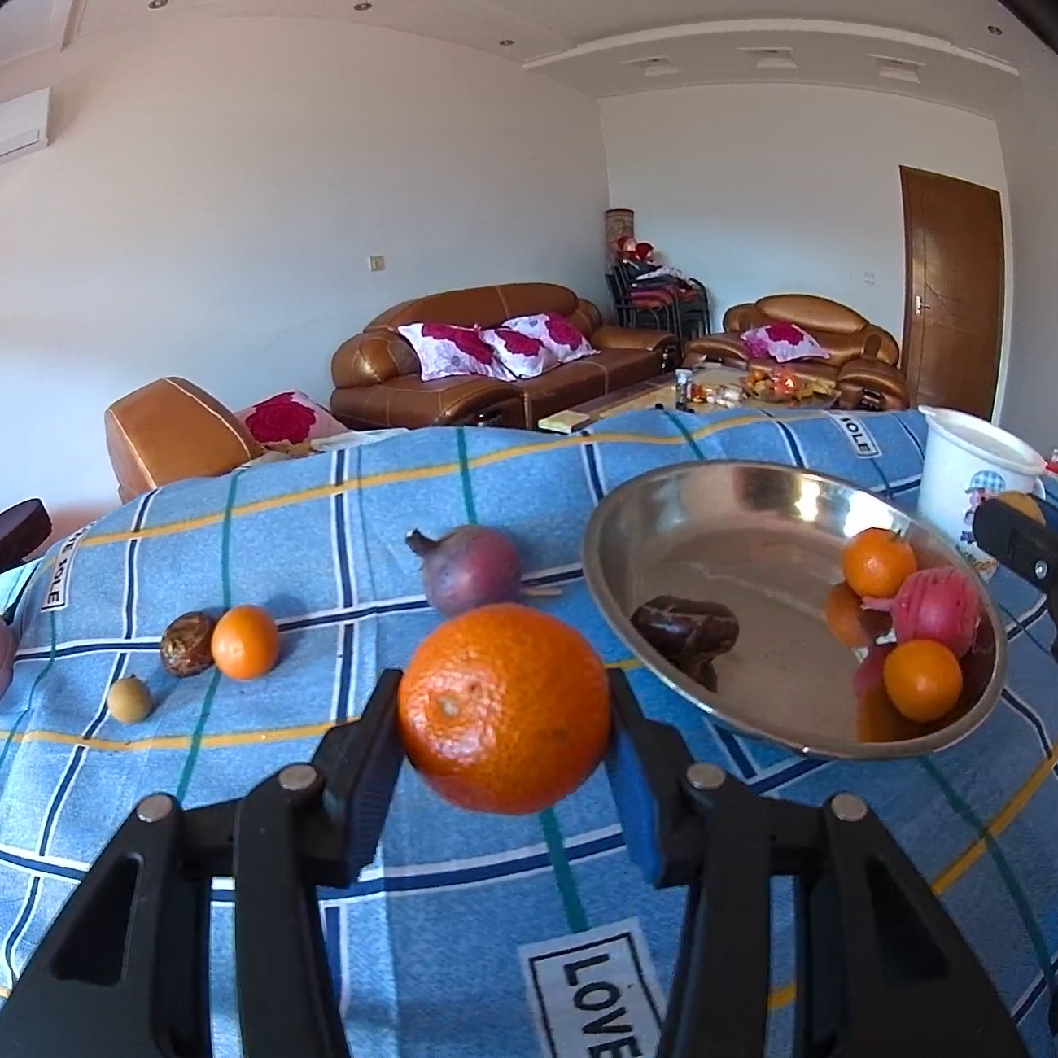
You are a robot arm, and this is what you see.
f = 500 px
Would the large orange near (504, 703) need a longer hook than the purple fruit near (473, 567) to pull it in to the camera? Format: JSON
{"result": "no"}
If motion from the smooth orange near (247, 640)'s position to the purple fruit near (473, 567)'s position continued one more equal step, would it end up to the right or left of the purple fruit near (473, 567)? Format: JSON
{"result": "right"}
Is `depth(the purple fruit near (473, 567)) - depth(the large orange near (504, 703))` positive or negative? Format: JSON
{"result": "positive"}
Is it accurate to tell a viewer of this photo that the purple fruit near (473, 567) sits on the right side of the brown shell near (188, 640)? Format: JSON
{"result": "yes"}
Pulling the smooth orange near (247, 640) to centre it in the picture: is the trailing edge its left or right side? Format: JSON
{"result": "left"}
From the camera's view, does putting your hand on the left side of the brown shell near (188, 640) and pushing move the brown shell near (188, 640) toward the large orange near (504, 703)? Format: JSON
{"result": "yes"}
